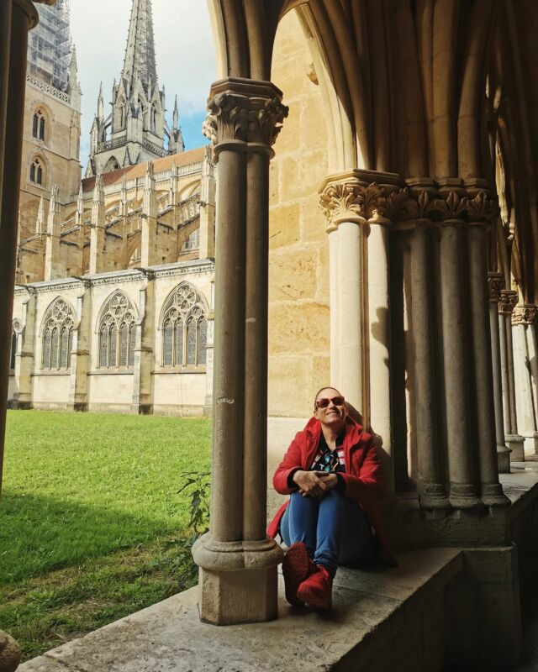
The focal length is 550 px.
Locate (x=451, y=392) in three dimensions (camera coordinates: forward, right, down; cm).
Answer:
(283, 93, 29)

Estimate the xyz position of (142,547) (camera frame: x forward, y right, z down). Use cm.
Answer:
(428, -98, 163)

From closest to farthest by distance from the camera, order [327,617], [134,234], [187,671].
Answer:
[187,671] → [327,617] → [134,234]

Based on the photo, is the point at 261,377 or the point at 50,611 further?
the point at 50,611

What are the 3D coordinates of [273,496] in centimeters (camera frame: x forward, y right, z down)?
(274, 2, 80)

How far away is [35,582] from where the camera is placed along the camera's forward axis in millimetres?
3506

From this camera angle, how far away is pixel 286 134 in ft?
10.8

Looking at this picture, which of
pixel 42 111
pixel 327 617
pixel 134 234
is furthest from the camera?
pixel 42 111

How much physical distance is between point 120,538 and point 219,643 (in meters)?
3.15

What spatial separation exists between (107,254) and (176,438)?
16427mm

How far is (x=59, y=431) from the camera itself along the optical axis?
13102mm

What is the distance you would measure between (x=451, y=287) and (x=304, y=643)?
1.93m

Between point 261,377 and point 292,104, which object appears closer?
point 261,377

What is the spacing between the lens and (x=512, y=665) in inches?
96.7

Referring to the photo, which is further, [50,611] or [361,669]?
[50,611]

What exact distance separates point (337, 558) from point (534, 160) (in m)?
5.40

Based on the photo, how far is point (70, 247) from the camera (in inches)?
1086

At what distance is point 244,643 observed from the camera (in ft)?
5.12

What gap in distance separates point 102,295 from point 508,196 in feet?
64.0

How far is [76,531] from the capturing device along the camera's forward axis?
4602 mm

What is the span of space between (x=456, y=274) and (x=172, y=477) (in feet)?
17.1

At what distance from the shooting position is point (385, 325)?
2.77 m

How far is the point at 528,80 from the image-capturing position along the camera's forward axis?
5270 mm
